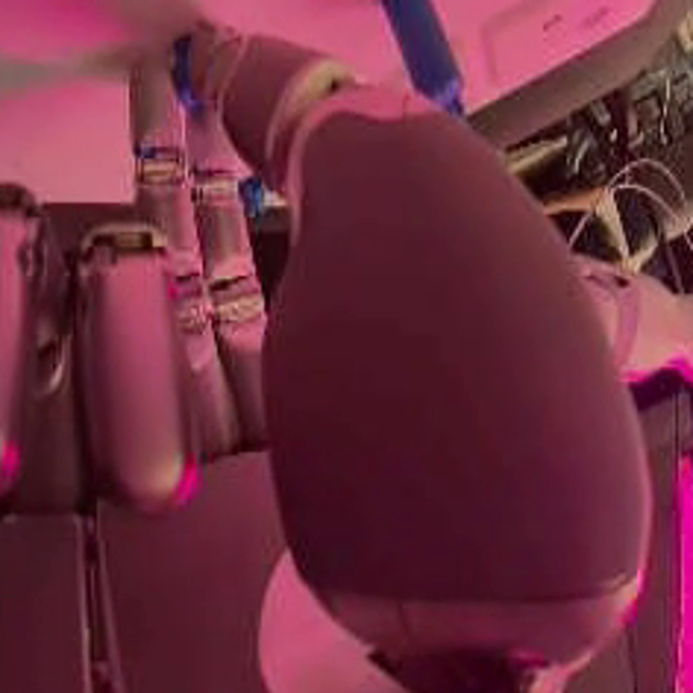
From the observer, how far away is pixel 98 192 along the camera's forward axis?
18.5 cm

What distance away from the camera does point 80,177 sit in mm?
163

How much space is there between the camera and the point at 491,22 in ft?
0.584

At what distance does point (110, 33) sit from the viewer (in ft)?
0.303

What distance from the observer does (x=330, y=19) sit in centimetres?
13.4

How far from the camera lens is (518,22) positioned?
183mm

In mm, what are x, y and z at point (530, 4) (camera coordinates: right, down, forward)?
(107, -142, 171)

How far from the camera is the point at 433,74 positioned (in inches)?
4.25

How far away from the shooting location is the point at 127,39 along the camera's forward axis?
99mm

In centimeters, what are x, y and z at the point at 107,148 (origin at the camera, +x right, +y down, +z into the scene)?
(-11.0, -6.8, 15.0)

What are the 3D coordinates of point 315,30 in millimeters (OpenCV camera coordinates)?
(-11, -101, 137)

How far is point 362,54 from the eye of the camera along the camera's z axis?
167 mm
